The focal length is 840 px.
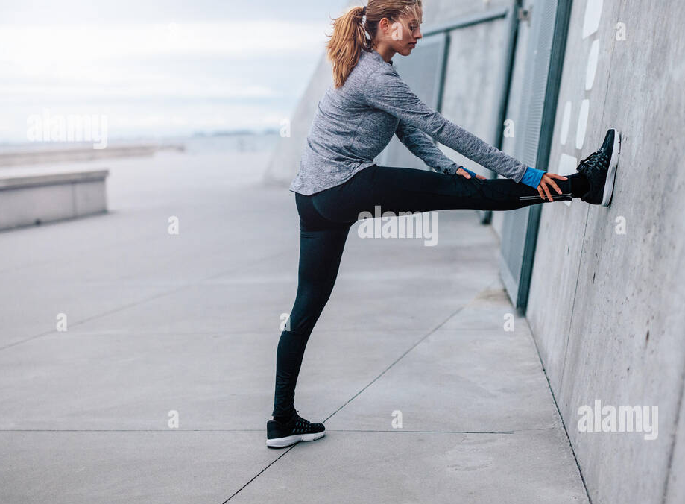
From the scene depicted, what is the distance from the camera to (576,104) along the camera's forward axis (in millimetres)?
5108

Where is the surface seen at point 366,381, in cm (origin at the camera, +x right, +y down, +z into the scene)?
(14, 78, 502)

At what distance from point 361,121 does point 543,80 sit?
330 cm

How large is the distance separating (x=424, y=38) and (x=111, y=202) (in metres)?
7.89

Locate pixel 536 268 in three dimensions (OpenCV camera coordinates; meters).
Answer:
(1.44, 0.12, 6.12)

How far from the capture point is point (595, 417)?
127 inches

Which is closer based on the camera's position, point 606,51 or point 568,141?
point 606,51

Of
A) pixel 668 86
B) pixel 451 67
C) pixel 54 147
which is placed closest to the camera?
pixel 668 86

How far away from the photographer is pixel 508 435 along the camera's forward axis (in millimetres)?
3985

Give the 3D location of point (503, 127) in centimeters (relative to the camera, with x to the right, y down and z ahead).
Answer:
(252, -195, 1297)

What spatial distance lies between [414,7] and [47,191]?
515 inches

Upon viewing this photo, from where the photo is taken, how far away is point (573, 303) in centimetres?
418

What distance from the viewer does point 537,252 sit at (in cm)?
612

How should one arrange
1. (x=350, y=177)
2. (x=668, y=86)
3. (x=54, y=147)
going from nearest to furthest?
(x=668, y=86) < (x=350, y=177) < (x=54, y=147)

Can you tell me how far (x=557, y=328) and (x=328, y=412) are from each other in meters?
1.36

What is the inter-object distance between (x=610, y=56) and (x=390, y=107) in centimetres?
127

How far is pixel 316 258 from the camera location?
3846 mm

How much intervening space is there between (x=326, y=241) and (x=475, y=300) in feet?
11.9

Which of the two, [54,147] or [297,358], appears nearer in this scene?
[297,358]

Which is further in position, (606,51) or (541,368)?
(541,368)

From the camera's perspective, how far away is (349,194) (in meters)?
3.68

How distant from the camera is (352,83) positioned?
3654mm

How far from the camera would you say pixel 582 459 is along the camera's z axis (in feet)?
11.3
